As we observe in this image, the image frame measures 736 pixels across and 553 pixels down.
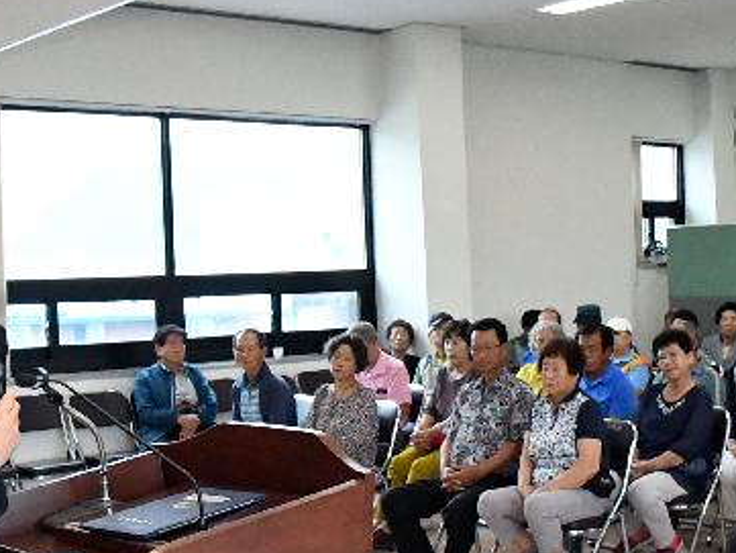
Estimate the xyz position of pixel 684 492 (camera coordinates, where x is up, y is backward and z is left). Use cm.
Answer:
(-104, -629, -153)

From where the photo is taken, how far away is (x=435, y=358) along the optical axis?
9.04 metres

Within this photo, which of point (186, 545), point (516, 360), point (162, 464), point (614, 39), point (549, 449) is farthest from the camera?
point (614, 39)

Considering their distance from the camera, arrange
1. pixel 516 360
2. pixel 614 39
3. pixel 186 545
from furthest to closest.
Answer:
pixel 614 39
pixel 516 360
pixel 186 545

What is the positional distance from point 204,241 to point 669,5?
3841 mm

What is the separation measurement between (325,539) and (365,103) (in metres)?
8.14

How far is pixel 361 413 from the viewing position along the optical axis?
697 cm

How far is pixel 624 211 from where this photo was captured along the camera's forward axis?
12344 mm

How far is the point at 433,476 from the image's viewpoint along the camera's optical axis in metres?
6.88

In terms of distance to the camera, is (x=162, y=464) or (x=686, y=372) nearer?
(x=162, y=464)

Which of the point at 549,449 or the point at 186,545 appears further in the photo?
the point at 549,449

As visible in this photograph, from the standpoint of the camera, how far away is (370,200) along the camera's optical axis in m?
10.6

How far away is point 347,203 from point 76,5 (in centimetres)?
455

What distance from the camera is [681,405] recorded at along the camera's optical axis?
640cm

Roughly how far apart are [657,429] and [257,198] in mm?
4462

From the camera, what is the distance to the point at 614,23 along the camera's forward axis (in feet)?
34.0

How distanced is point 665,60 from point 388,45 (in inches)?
129

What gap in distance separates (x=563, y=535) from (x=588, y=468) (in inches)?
12.5

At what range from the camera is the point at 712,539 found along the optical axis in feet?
23.3

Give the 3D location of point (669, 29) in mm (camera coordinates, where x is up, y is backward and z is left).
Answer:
(2023, -10726, -2476)

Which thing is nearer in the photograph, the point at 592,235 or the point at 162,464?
the point at 162,464

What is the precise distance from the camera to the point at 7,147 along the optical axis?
8885mm

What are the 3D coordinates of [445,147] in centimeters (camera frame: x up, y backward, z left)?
(100, -1028, -61)
